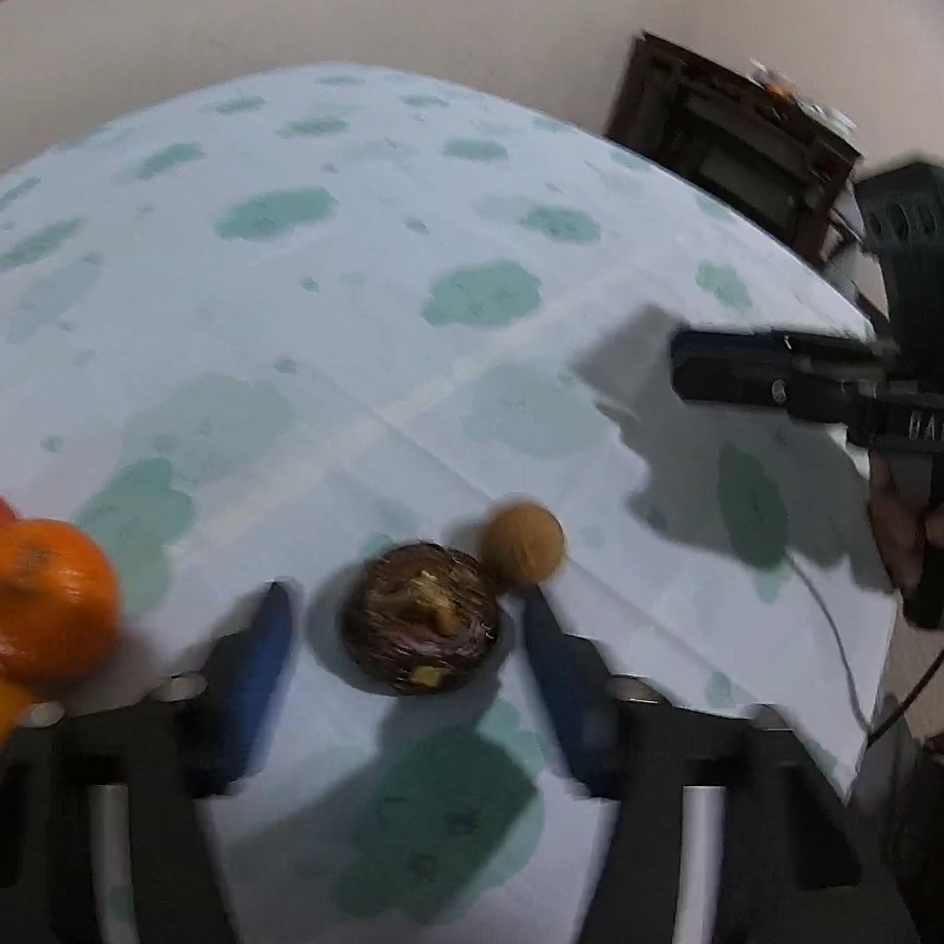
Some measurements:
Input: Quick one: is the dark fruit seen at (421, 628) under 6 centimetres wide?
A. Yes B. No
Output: A. Yes
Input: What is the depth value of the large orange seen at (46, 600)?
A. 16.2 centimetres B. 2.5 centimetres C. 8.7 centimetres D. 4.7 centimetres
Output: C. 8.7 centimetres
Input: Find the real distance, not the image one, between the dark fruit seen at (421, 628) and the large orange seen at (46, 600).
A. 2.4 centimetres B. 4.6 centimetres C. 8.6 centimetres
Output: C. 8.6 centimetres
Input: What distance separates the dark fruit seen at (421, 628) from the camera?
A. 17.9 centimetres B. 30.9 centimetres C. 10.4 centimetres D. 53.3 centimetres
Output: C. 10.4 centimetres
